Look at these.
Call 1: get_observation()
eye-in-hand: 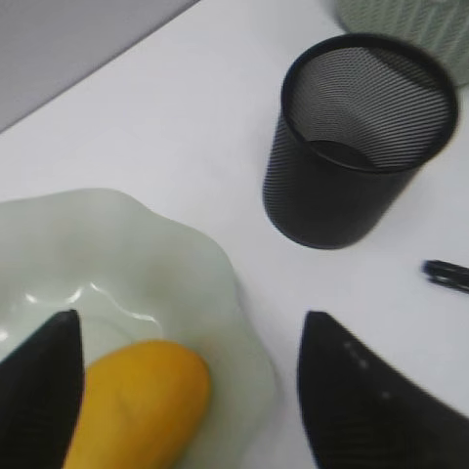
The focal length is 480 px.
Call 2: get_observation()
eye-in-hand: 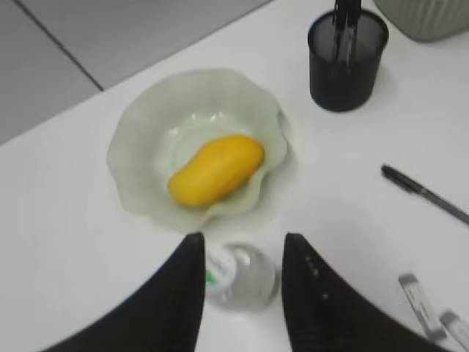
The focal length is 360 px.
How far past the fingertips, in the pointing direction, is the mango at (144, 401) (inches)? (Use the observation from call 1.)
3.0 in
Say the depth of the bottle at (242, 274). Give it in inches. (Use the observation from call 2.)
9.7 in
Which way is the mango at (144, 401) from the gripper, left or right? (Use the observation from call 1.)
left
